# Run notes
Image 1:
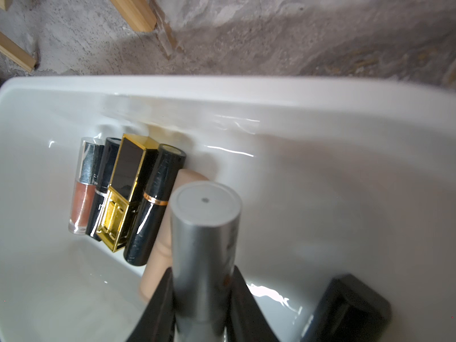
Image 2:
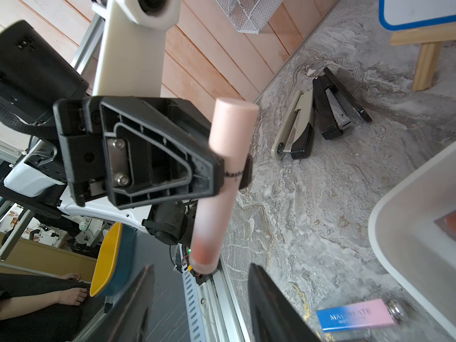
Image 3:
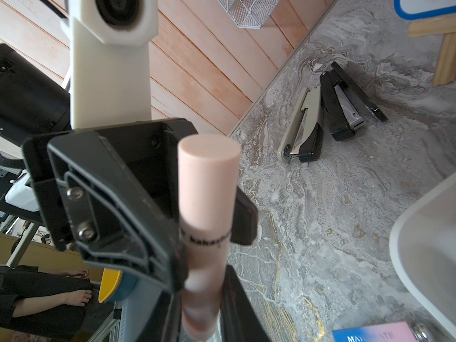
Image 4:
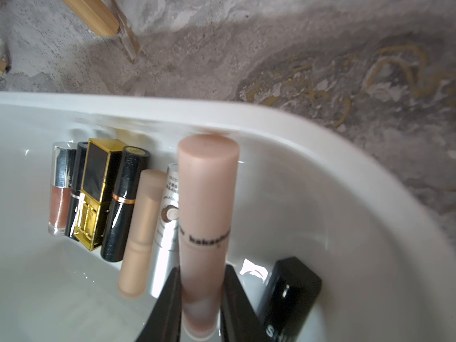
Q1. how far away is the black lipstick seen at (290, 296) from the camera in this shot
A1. 8.8cm

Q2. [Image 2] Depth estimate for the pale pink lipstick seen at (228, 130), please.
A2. 7.8cm

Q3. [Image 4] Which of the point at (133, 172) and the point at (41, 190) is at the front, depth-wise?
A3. The point at (133, 172)

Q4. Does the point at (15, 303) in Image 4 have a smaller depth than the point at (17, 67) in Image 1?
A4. Yes

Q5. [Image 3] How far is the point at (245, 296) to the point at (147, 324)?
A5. 3.5cm

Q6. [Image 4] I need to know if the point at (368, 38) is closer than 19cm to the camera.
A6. Yes

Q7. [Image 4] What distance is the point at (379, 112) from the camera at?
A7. 9.1cm

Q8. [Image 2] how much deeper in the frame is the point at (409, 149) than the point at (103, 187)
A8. 16.5cm

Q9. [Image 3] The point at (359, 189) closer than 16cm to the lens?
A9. No

